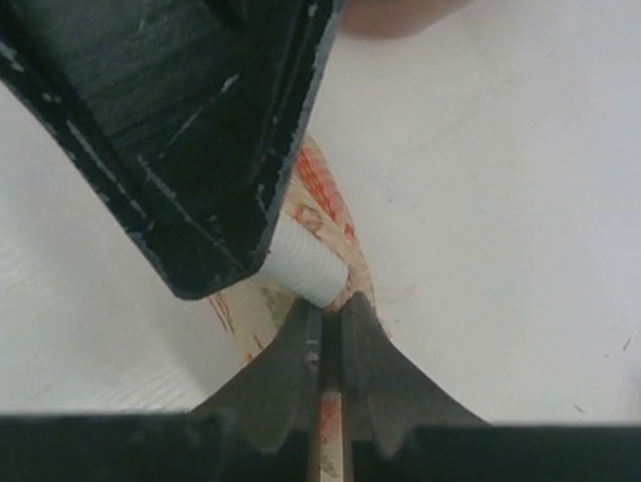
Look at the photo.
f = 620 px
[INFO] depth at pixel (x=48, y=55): 67mm.
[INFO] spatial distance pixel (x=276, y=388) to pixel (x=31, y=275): 269mm.
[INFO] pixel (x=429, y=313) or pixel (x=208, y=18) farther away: Pixel (x=429, y=313).
